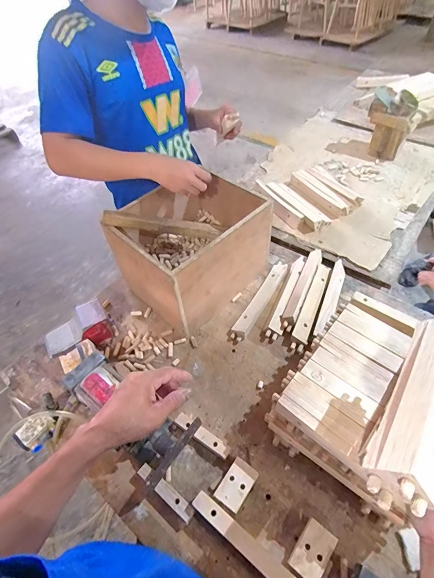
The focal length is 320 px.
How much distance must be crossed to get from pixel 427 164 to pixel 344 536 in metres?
1.230

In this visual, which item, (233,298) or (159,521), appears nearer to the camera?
(159,521)

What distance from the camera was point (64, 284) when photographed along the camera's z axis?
2056 mm

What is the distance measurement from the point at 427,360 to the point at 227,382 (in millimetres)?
439

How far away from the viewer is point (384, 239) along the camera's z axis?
972 mm

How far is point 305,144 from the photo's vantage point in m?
1.336

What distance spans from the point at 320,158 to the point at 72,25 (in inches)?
36.23

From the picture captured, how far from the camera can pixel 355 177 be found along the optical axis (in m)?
1.167

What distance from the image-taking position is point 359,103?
151.4 centimetres

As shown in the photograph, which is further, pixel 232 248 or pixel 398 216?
pixel 398 216

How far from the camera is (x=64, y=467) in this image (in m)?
0.396

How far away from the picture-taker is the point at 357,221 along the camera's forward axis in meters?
1.030

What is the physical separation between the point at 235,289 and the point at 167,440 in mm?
406

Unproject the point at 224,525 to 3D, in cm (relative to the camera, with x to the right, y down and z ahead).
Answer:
(1.2, 39.0, 52.9)

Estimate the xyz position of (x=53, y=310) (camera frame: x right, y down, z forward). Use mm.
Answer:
(-951, 126, 1872)

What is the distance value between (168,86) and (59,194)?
2.125 meters

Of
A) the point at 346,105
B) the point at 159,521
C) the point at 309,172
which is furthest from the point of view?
the point at 346,105

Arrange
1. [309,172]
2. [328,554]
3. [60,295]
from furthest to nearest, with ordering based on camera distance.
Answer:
[60,295], [309,172], [328,554]

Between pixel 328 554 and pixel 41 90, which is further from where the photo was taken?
pixel 41 90

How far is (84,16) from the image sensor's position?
684 millimetres

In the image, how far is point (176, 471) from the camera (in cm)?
61.8

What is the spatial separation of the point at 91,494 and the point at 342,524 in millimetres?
1106

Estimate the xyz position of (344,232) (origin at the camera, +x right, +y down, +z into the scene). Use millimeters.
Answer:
(399, -177, 1007)
